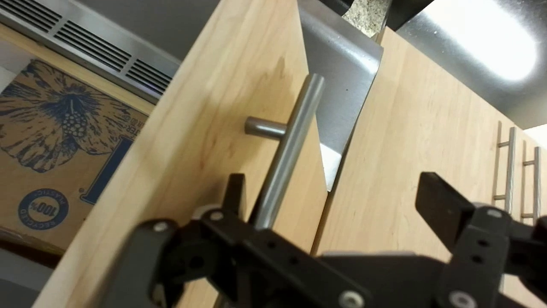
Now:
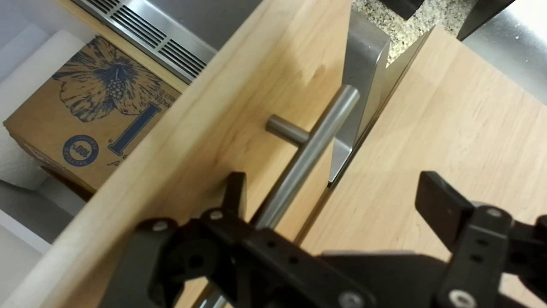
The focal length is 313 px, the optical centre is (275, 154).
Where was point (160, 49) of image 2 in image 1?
[126, 72]
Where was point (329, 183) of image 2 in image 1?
[328, 192]
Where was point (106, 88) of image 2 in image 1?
[62, 125]
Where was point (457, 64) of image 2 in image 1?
[408, 62]
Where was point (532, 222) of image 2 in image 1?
[483, 194]
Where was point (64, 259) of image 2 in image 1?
moved
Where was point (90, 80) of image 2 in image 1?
[37, 118]
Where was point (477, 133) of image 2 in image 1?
[433, 123]
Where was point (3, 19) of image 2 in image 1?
out of view
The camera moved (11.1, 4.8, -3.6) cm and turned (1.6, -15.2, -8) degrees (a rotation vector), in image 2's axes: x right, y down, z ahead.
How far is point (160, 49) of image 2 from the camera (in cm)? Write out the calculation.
Same point in image 1: (126, 72)
Lens distortion: small
With the camera's turn undone = (126, 72) rotated by (-1.6, 15.2, 8) degrees = (230, 75)
Parallax in x = 230 - 160 = 70 px
Pixels from centre = 230 - 275 = -45 px
Depth = (focal length * move right - pixels from centre * move ahead) / parallax = (313 * 11.1 - (-45) * (-3.6)) / 70 = (3474.3 - 162) / 70 = 3312.3 / 70 = 47.3 cm
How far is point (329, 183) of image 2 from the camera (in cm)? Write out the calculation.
Same point in image 1: (328, 192)
Lens distortion: small
With the camera's turn undone = (328, 192) rotated by (-1.6, 15.2, 8) degrees = (413, 218)
Parallax in x = 413 - 329 = 84 px
Pixels from centre = 413 - 275 = 138 px
Depth = (focal length * move right - pixels from centre * move ahead) / parallax = (313 * 11.1 - 138 * (-3.6)) / 84 = (3474.3 - (-496.8)) / 84 = 3971.1 / 84 = 47.3 cm
